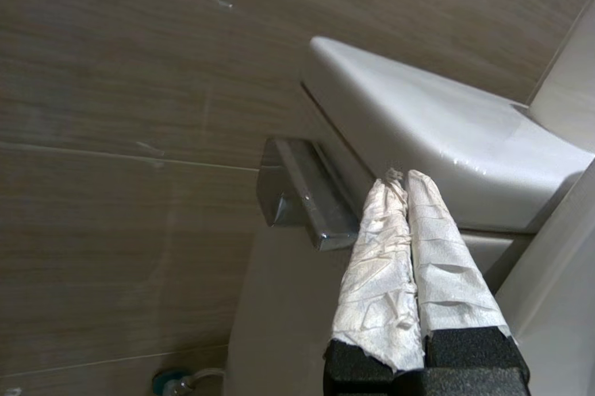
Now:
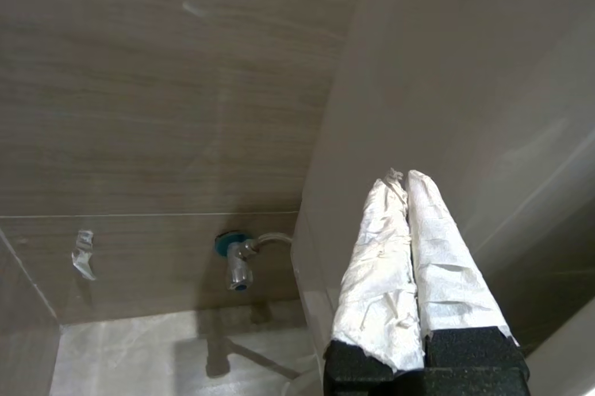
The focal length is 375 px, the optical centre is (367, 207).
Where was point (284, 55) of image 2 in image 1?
[214, 223]
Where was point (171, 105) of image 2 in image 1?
[113, 269]
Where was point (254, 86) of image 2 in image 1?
[189, 247]
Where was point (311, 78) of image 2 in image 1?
[239, 237]
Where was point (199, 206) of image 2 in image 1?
[136, 350]
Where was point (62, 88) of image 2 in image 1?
[12, 267]
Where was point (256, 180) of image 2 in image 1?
[192, 321]
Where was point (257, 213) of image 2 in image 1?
[194, 350]
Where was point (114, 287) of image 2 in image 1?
out of view
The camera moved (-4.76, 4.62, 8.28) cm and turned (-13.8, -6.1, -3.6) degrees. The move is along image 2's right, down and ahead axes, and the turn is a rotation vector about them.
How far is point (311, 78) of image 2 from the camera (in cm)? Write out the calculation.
In image 1: (239, 237)
Lens distortion: small
With the camera's turn undone = (239, 237) rotated by (13.8, 6.1, 3.6) degrees = (282, 140)
Parallax in y = 140 - 78 = 62 px
Pixels from centre = 140 - 207 = -67 px
Depth = (focal length * move down - pixels from centre * move ahead) / parallax = (375 * 4.62 - (-67) * 8.28) / 62 = (1732.5 - (-554.76)) / 62 = 2287.26 / 62 = 36.9 cm
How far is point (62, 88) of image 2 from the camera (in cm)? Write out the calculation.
In image 1: (12, 267)
Lens distortion: small
With the camera's turn undone = (12, 267) rotated by (13.8, 6.1, 3.6) degrees = (82, 156)
Parallax in y = 156 - 88 = 68 px
Pixels from centre = 156 - 207 = -51 px
Depth = (focal length * move down - pixels from centre * move ahead) / parallax = (375 * 4.62 - (-51) * 8.28) / 68 = (1732.5 - (-422.28)) / 68 = 2154.78 / 68 = 31.7 cm
